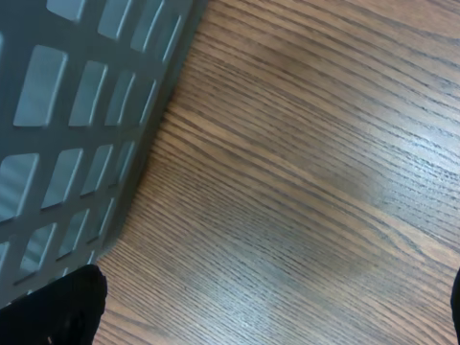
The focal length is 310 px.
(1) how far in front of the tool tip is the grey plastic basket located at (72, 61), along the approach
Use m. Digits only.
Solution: 0.044
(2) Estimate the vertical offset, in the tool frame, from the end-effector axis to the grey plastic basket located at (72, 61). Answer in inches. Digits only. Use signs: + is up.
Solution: 2.4
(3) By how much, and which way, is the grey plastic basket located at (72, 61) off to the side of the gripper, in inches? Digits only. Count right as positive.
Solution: -2.7
